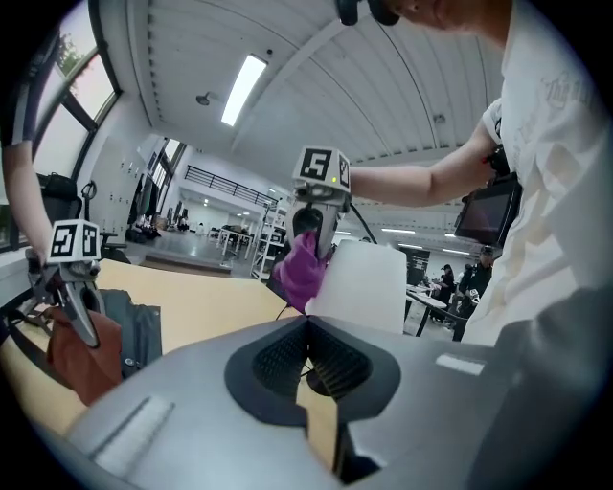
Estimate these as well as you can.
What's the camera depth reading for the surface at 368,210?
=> 4.15 metres
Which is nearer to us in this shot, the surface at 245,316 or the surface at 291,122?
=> the surface at 245,316
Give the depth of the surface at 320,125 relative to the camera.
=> 1.78 metres
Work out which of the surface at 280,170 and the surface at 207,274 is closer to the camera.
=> the surface at 207,274
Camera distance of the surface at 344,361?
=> 0.07 metres
